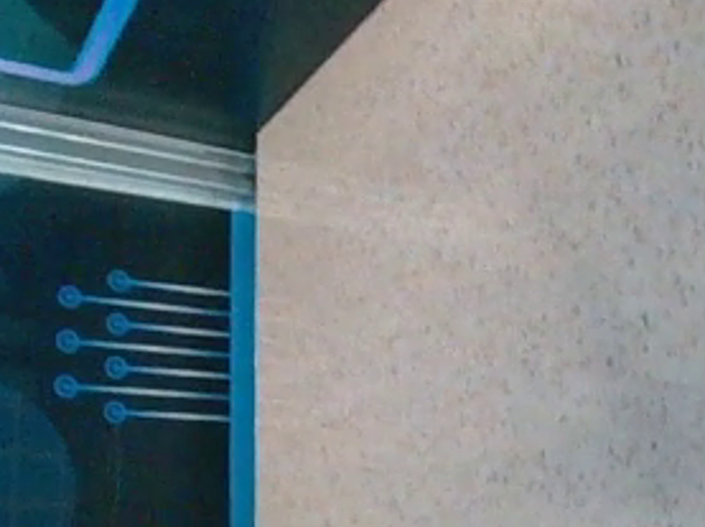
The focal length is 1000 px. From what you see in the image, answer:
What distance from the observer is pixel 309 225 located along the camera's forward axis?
73.0 cm

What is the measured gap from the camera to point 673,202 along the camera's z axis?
1.311ft

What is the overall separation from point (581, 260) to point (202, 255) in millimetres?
497

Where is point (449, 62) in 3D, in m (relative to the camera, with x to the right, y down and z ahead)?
(0.056, -0.113, 0.581)

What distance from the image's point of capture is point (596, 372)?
0.42 metres

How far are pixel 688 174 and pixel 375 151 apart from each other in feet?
0.93

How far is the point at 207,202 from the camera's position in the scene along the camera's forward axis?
2.916ft

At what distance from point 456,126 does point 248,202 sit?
14.30 inches

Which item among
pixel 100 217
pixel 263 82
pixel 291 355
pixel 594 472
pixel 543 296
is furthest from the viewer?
pixel 100 217

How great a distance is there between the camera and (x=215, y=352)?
33.93 inches

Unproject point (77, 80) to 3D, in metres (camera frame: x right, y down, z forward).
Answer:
(-0.204, -0.134, 0.779)

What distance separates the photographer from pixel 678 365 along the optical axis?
15.04 inches

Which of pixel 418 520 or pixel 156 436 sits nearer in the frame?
pixel 418 520

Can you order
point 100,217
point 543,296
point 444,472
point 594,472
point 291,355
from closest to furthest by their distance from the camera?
point 594,472 → point 543,296 → point 444,472 → point 291,355 → point 100,217

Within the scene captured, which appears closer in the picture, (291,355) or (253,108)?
(291,355)

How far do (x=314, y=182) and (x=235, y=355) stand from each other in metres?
0.20

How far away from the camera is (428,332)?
0.56 m

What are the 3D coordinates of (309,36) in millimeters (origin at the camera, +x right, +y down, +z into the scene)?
(-28, -155, 714)

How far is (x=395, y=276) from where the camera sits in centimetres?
60.2

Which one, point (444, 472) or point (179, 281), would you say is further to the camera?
point (179, 281)

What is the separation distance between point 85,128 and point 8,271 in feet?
0.43

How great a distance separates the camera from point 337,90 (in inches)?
28.26

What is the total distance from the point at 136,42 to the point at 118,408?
0.932ft
